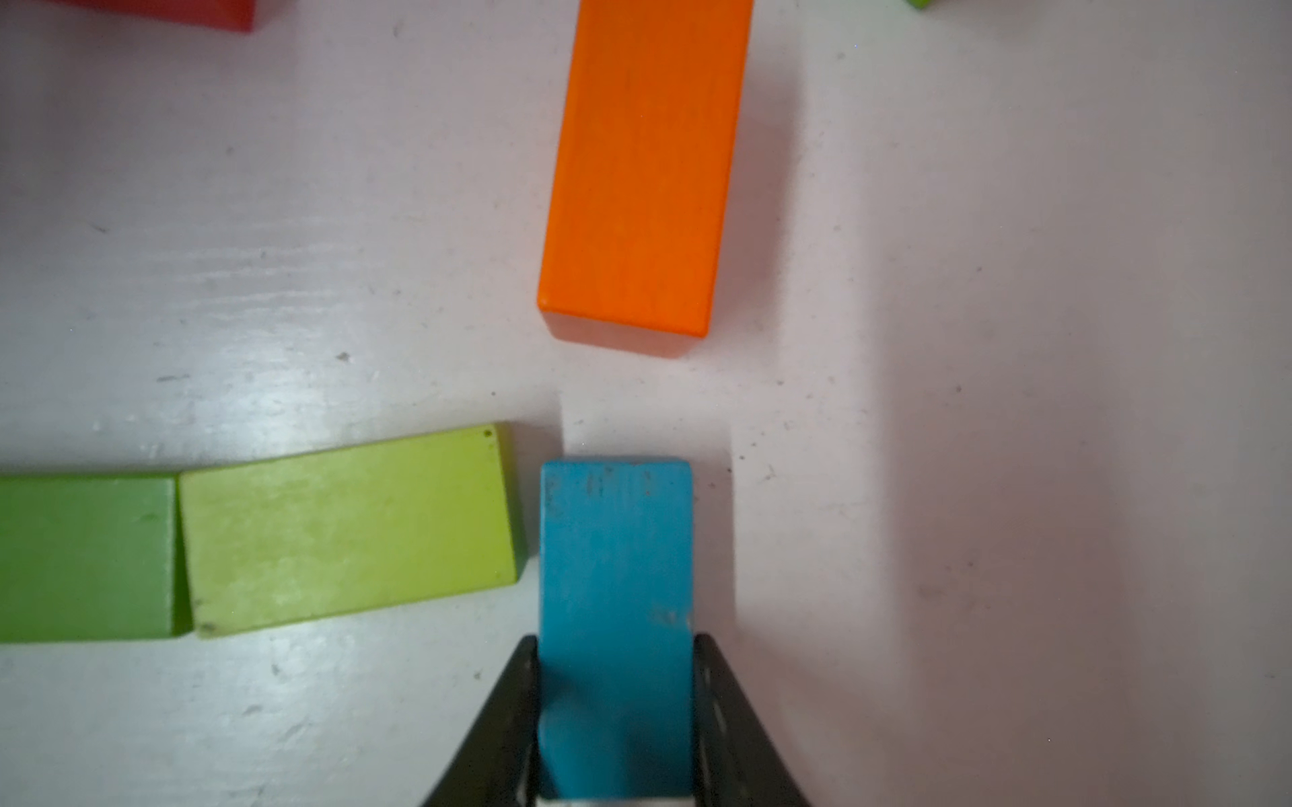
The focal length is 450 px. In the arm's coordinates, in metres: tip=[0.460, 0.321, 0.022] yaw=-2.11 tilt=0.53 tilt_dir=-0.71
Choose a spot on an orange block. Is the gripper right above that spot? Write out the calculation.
Orange block: pixel (639, 160)
Where the gripper would land: (627, 660)
Error right in the picture ≈ -0.001 m
Error up in the picture ≈ 0.088 m
Picture right, in the arm's axes = (cos(yaw), sin(yaw)) = (cos(-2.11), sin(-2.11)) = (-0.513, -0.858)
Picture up, in the arm's axes = (-sin(yaw), cos(yaw)) = (0.858, -0.513)
Move = error right × picture right + error up × picture up = -0.001 × (-0.513, -0.858) + 0.088 × (0.858, -0.513) = (0.076, -0.044) m
New position = tip + move = (0.460, 0.321) + (0.076, -0.044) = (0.536, 0.277) m
Length of the move = √(0.076² + (-0.044)²) = 0.088 m
Lined up (within 0.02 m)? 0.088 ≥ 0.02, so no
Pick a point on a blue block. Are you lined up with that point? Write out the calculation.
Blue block: pixel (615, 545)
Where the gripper would land: (627, 660)
Error right in the picture ≈ -0.004 m
Error up in the picture ≈ 0.026 m
Picture right, in the arm's axes = (cos(yaw), sin(yaw)) = (cos(-2.11), sin(-2.11)) = (-0.513, -0.858)
Picture up, in the arm's axes = (-sin(yaw), cos(yaw)) = (0.858, -0.513)
Move = error right × picture right + error up × picture up = -0.004 × (-0.513, -0.858) + 0.026 × (0.858, -0.513) = (0.024, -0.010) m
New position = tip + move = (0.460, 0.321) + (0.024, -0.010) = (0.484, 0.311) m
Length of the move = √(0.024² + (-0.010)²) = 0.026 m
Lined up (within 0.02 m)? 0.026 ≥ 0.02, so no
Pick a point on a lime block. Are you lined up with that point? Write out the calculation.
Lime block: pixel (350, 531)
Where the gripper would land: (627, 660)
Error right in the picture ≈ -0.055 m
Error up in the picture ≈ 0.027 m
Picture right, in the arm's axes = (cos(yaw), sin(yaw)) = (cos(-2.11), sin(-2.11)) = (-0.513, -0.858)
Picture up, in the arm's axes = (-sin(yaw), cos(yaw)) = (0.858, -0.513)
Move = error right × picture right + error up × picture up = -0.055 × (-0.513, -0.858) + 0.027 × (0.858, -0.513) = (0.051, 0.033) m
New position = tip + move = (0.460, 0.321) + (0.051, 0.033) = (0.511, 0.354) m
Length of the move = √(0.051² + 0.033²) = 0.061 m
Lined up (within 0.02 m)? 0.061 ≥ 0.02, so no
